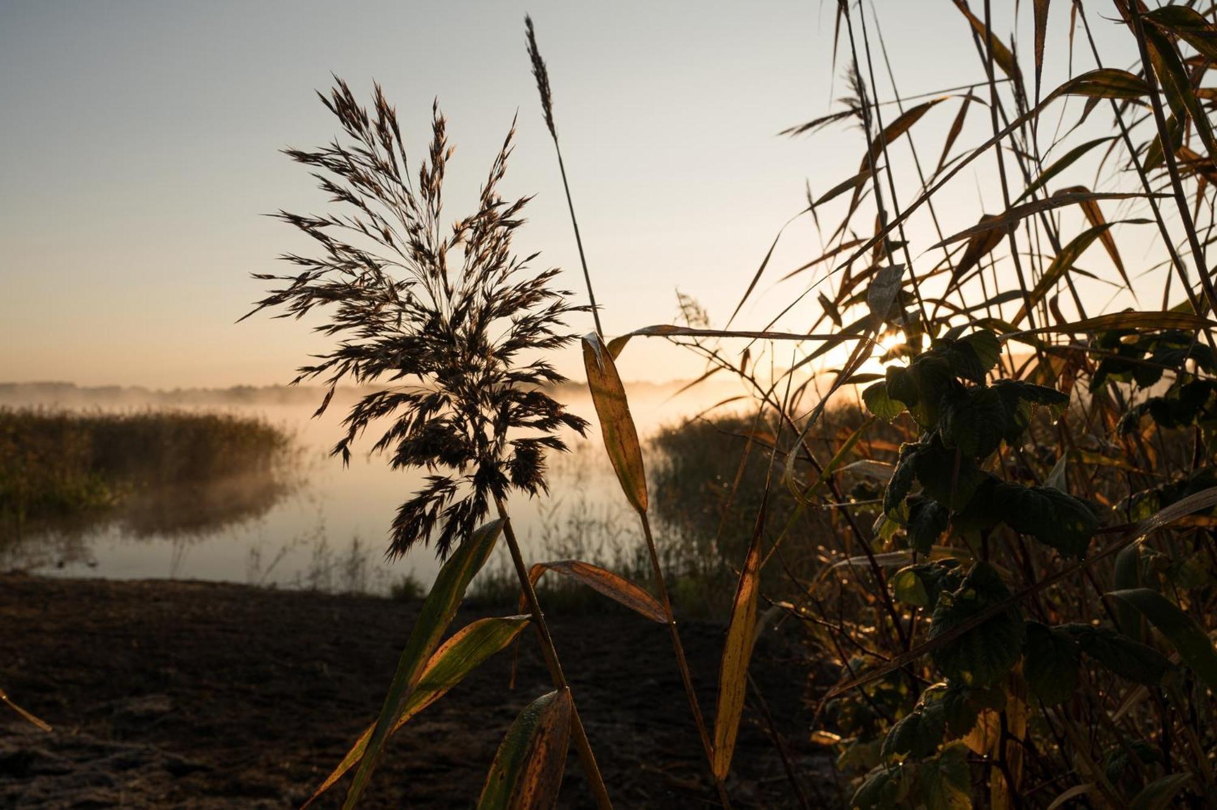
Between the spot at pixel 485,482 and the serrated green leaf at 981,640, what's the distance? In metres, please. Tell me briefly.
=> I get 0.384 m.
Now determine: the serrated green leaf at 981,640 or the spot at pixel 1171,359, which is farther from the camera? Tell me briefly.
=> The spot at pixel 1171,359 is farther.
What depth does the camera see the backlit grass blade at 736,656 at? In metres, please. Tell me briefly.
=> That's 0.783 m.
